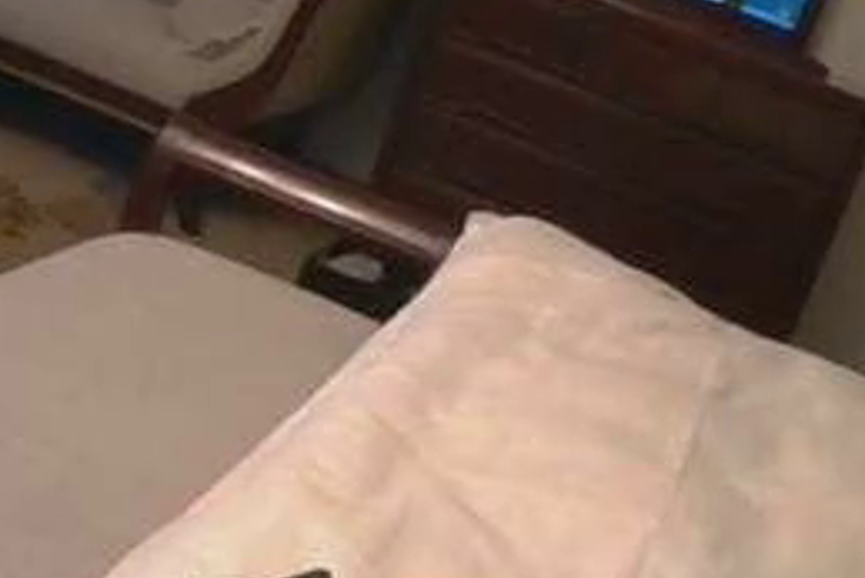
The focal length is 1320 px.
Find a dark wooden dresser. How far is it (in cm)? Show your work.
Location: (576, 108)
Opposite edges: (419, 60), (839, 216)
Size in the image = √((839 - 419)² + (216 - 60)²) = 448 px
Real size ≈ 110.4 cm
Distance = focal length × real size / size in the image = 1320 × 110.4 / 448 = 325.3 cm
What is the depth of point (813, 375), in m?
1.67
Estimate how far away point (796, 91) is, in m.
3.15
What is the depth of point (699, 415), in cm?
137.1
